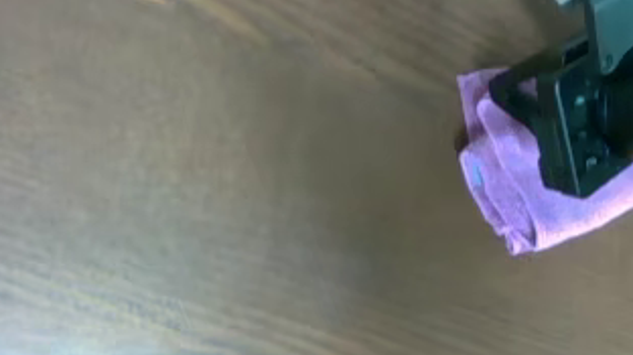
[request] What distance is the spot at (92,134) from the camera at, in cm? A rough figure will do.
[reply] 40 cm or so.
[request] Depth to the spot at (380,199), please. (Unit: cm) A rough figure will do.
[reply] It's about 41 cm away.
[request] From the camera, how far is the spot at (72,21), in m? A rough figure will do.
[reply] About 0.41 m.
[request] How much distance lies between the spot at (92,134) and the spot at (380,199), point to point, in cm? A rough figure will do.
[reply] Somewhere around 17 cm.
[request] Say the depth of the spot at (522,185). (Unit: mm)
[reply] About 394 mm.
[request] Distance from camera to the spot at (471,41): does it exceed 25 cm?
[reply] yes
